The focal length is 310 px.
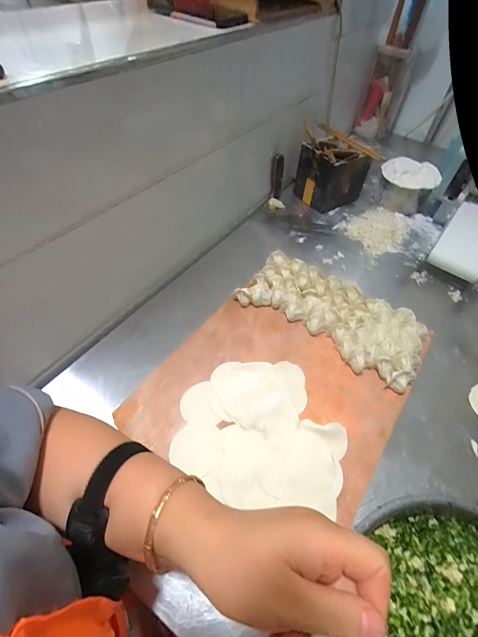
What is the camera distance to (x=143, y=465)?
25.9cm

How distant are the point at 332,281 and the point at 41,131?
20.17 inches

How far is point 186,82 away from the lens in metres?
0.532

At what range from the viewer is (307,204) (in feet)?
2.729

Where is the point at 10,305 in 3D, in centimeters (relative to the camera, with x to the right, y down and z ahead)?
(-32.1, -1.8, 44.3)

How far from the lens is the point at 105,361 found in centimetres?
53.3

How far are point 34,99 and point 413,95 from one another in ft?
4.004

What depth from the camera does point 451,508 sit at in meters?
0.363

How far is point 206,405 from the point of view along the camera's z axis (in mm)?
479

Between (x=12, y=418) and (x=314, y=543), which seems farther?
(x=12, y=418)

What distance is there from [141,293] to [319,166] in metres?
0.531

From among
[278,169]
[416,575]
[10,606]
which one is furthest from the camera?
[278,169]

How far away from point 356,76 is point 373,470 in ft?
3.925

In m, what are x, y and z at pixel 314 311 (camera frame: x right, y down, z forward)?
(0.141, -0.012, 0.560)

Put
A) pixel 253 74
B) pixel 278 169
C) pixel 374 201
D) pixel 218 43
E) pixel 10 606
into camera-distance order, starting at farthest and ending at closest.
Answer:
pixel 374 201 → pixel 278 169 → pixel 253 74 → pixel 218 43 → pixel 10 606

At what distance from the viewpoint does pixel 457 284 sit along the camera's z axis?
659 mm

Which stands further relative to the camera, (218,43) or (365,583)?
(218,43)

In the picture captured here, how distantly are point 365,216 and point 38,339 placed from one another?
78.6 cm

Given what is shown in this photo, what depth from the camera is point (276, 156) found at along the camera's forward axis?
75.5cm

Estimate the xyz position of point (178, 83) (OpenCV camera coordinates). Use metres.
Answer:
(-0.101, -0.401, 0.521)

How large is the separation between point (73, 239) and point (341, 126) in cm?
110.7

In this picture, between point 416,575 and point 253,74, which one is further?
point 253,74

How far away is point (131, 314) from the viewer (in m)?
0.591
